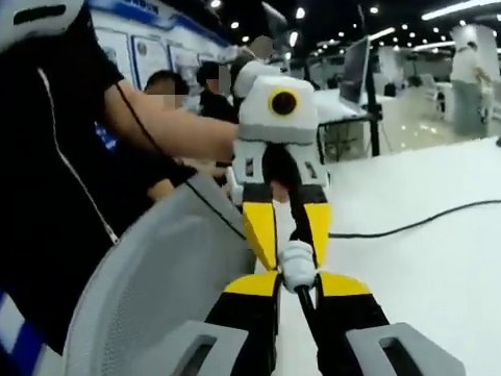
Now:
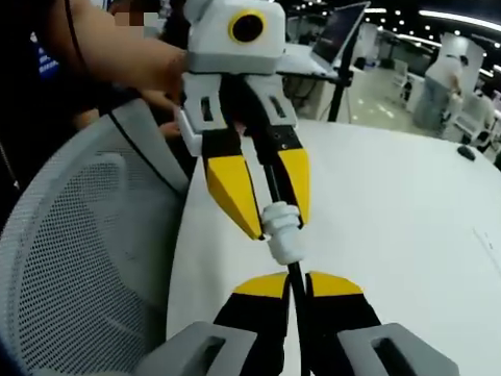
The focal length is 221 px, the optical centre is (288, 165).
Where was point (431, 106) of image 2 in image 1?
[467, 108]
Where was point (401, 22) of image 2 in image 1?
[412, 34]
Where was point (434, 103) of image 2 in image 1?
[469, 104]
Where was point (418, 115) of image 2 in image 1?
[458, 122]
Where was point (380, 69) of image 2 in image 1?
[411, 88]
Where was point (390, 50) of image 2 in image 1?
[413, 66]
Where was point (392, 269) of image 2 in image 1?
[449, 266]
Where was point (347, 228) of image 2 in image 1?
[404, 242]
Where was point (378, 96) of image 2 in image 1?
[417, 116]
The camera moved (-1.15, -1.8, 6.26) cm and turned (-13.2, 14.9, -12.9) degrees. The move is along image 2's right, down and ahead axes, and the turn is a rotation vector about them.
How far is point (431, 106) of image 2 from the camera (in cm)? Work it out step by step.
Match in image 1: (467, 108)
Lens distortion: too large to triangulate
Depth by eye: about 306.7 cm
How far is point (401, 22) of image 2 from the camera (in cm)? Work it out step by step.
Match in image 1: (412, 34)
Lens distortion: too large to triangulate
Depth by eye: about 466.5 cm
